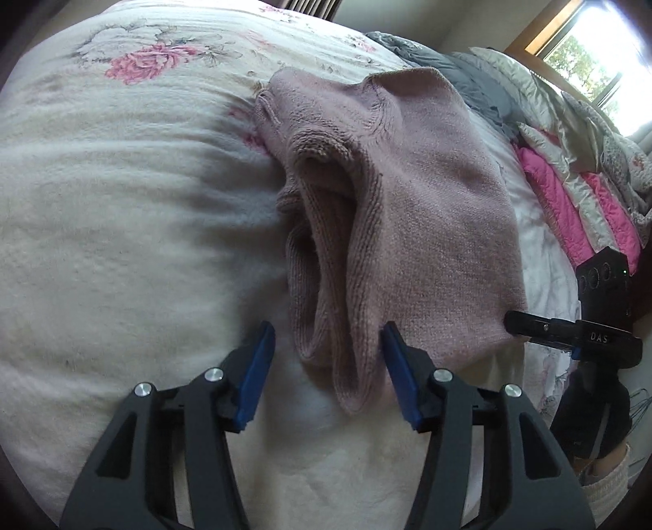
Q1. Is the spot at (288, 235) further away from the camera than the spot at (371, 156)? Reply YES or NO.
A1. YES.

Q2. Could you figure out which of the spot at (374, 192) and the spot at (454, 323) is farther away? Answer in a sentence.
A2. Between the spot at (374, 192) and the spot at (454, 323), the greater distance from the camera belongs to the spot at (454, 323).

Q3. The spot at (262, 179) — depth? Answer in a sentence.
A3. The range from the camera to the spot at (262, 179) is 15.6 cm.

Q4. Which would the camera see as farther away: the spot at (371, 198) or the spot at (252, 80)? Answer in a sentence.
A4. From the camera's viewpoint, the farther of the spot at (371, 198) and the spot at (252, 80) is the spot at (252, 80).

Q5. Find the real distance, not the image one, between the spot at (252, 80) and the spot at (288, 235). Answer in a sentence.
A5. The spot at (288, 235) lies at a distance from the spot at (252, 80) of about 18.1 cm.

